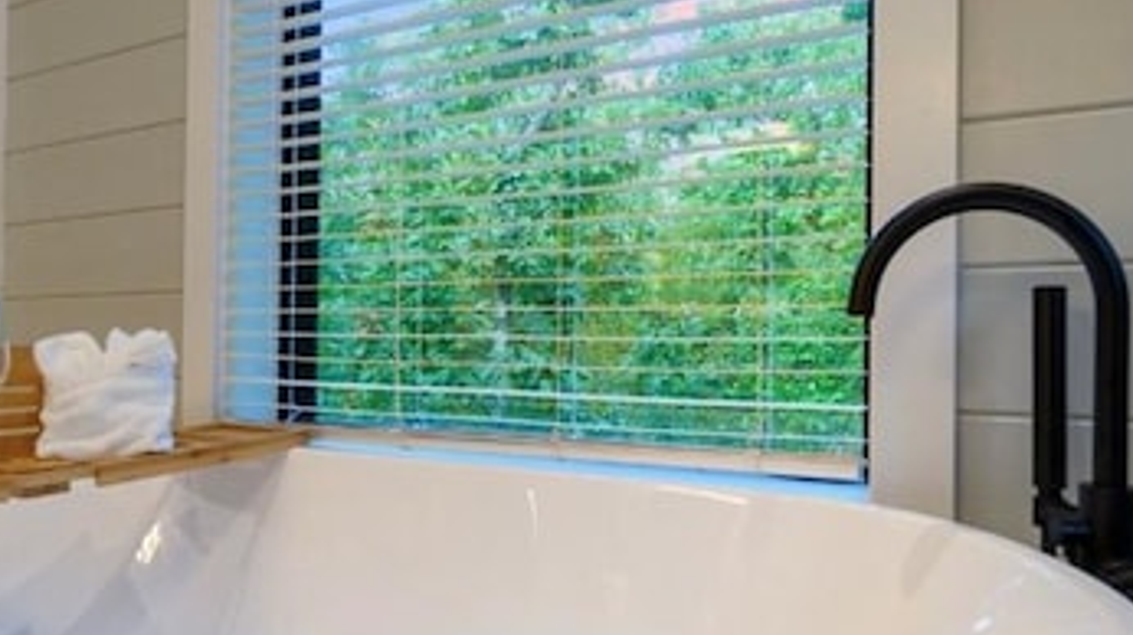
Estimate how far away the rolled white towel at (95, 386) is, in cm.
148.5
